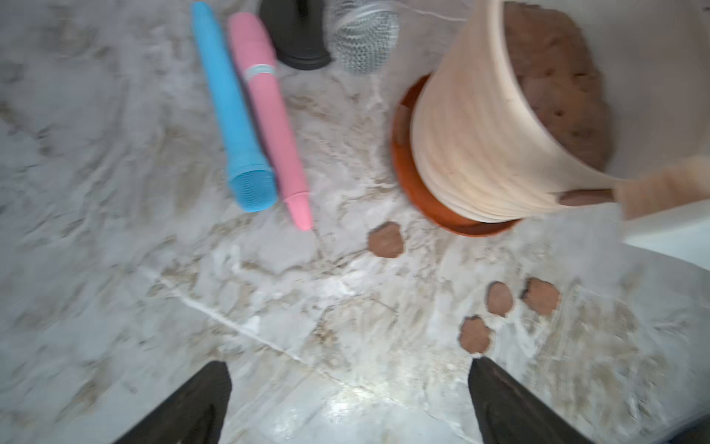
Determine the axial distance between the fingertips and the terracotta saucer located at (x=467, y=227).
221 millimetres.
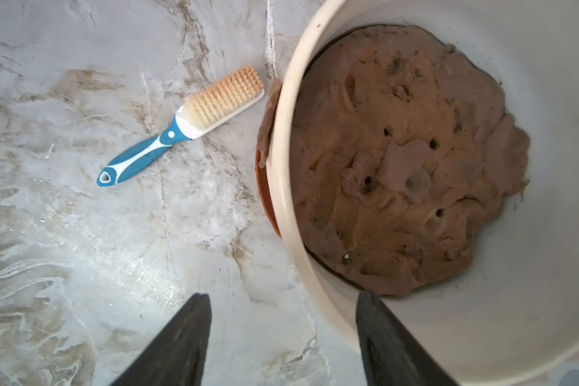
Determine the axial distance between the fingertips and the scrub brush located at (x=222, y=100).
175 millimetres.
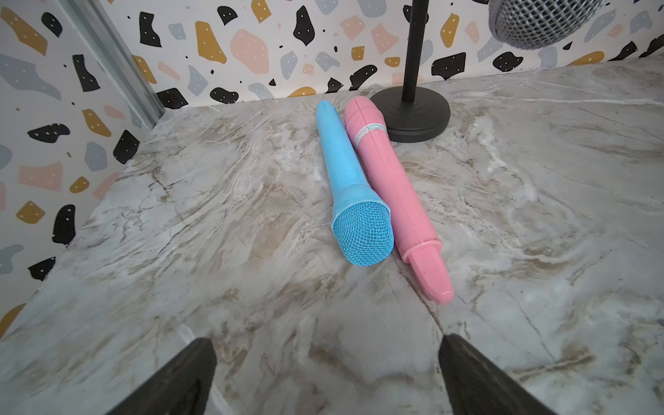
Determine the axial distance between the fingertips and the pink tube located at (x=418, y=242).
84 millimetres.
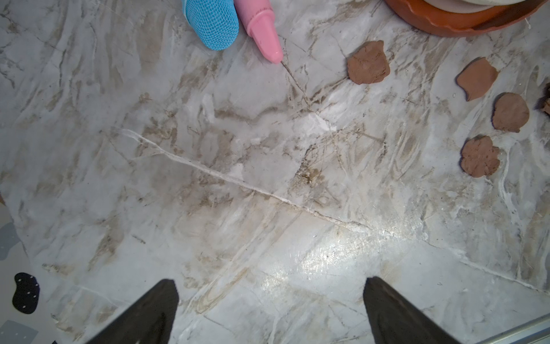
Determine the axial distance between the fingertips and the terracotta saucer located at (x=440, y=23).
174 millimetres.
